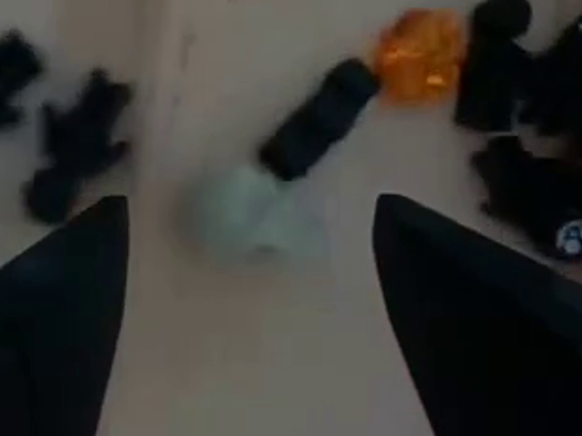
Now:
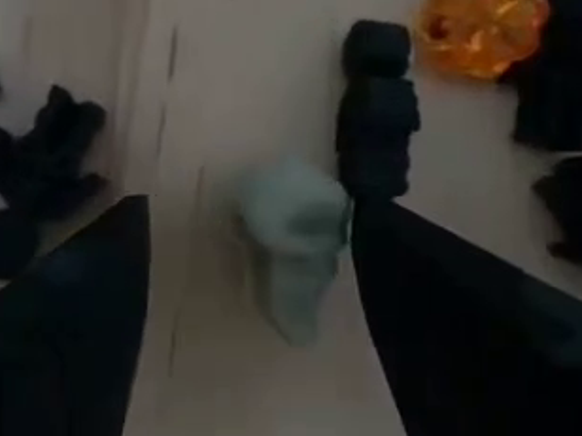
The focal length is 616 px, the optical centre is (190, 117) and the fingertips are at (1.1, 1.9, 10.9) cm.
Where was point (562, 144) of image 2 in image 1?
[492, 125]
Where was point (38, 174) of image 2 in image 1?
[78, 141]
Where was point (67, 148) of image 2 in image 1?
[101, 120]
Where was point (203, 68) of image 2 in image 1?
[209, 59]
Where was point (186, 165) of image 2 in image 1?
[195, 137]
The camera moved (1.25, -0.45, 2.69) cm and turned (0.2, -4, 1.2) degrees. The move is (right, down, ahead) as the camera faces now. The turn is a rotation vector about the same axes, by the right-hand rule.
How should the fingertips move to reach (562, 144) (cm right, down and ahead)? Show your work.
In image 1: (492, 125)
Lens distortion: small
With the camera's turn undone = (492, 125) rotated by (-0.2, 4, -1.2) degrees = (547, 120)
Shift in y = 120 - 144 = -24 px
Pixels from centre = 120 - 117 = 3 px
Depth = (focal length * move down - pixels from centre * move ahead) / shift = (616 * (-0.45) - 3 * 2.69) / (-24) = (-277.2 - 8.07) / (-24) = -285.27 / (-24) = 11.9 cm
Right of the camera = (x - centre x) * depth / focal length = (562 - 190) * 11.9 / 616 = 7.2 cm
Down from the camera = (y - centre y) * depth / focal length = (144 - 117) * 11.9 / 616 = 0.5 cm
Offset = (right, down, depth) - fingertips = (7.2, 0.5, 11.9) - (1.1, 1.9, 10.9) = (6.1, -1.4, 1.0) cm
Would the fingertips close on that exact spot? no
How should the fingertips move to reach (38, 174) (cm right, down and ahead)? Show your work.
In image 1: (78, 141)
Lens distortion: small
With the camera's turn undone = (78, 141) rotated by (-0.2, 4, -1.2) degrees = (122, 145)
Shift in x = 122 - 38 = 84 px
Pixels from centre = 122 - 190 = -68 px
Depth = (focal length * move right - pixels from centre * move ahead) / shift = (616 * 1.25 - (-68) * 2.69) / 84 = (770 - (-182.92)) / 84 = 952.92 / 84 = 11.3 cm
Right of the camera = (x - centre x) * depth / focal length = (38 - 190) * 11.3 / 616 = -2.8 cm
Down from the camera = (y - centre y) * depth / focal length = (174 - 117) * 11.3 / 616 = 1.0 cm
Offset = (right, down, depth) - fingertips = (-2.8, 1.0, 11.3) - (1.1, 1.9, 10.9) = (-3.9, -0.9, 0.4) cm
Would the fingertips close on that exact spot? maybe
